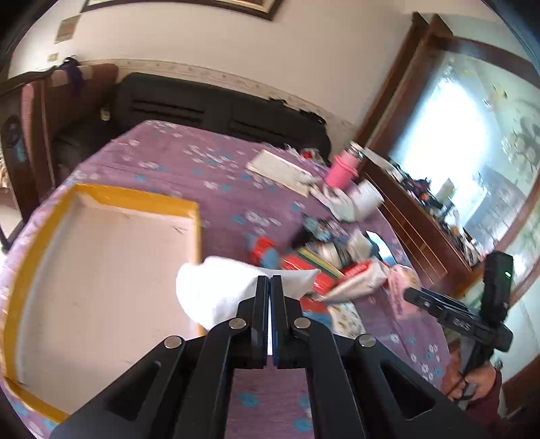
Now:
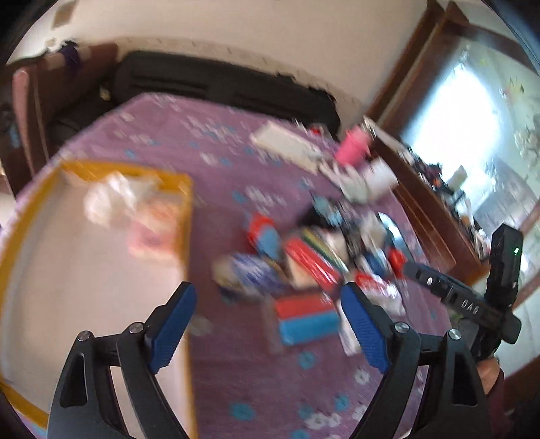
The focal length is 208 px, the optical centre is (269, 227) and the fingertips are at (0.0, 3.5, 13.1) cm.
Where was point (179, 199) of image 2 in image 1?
[188, 222]
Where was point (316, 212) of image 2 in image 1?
[307, 231]
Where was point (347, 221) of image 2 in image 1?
[335, 237]
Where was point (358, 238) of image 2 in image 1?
[346, 251]
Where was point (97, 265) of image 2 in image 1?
[116, 277]
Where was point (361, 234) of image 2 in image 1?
[348, 248]
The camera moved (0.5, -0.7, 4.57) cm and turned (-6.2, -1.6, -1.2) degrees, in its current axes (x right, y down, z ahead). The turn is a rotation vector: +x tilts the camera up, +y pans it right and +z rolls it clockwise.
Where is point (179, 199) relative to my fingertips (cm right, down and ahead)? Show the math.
Match in image 1: (188, 222)
Lens distortion: too large to triangulate
Depth ≈ 26.8 cm
Right of the camera ≈ -12.5 cm
Down from the camera ≈ -3.9 cm
From the fingertips = (right, down, depth) - fingertips = (-12.5, -3.9, 26.8) - (0.0, 3.5, 13.1) = (-12.5, -7.4, 13.7) cm
Between the fingers? no
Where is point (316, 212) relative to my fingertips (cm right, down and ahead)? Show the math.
Match in image 1: (307, 231)
Lens distortion: small
With the camera's turn undone = (307, 231) rotated by (6.2, 1.6, 1.2) degrees = (313, 209)
Parallax in x = 313 - 316 = -3 px, too small to triangulate
Depth ≈ 31.3 cm
Right of the camera = (x - centre x) · depth / focal length = (316 - 269) · 31.3 / 208 = 7.1 cm
Down from the camera = (y - centre y) · depth / focal length = (212 - 227) · 31.3 / 208 = -2.3 cm
From the fingertips = (right, down, depth) - fingertips = (7.1, -2.3, 31.3) - (0.0, 3.5, 13.1) = (7.1, -5.8, 18.2) cm
Between the fingers? no
